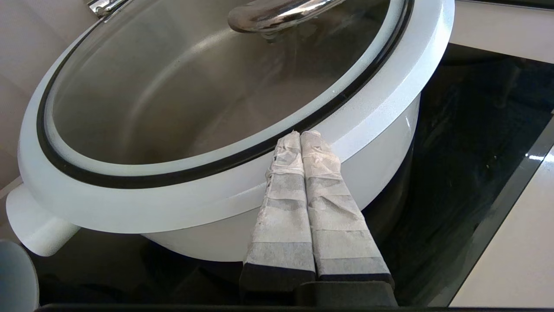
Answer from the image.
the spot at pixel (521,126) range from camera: 24 centimetres
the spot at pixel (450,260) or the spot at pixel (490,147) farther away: The spot at pixel (490,147)
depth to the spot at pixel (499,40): 30 centimetres
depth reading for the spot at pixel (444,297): 19 centimetres
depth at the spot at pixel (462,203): 21 centimetres
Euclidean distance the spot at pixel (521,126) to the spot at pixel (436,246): 13 centimetres
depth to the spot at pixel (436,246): 20 centimetres
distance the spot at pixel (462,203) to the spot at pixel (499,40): 21 centimetres
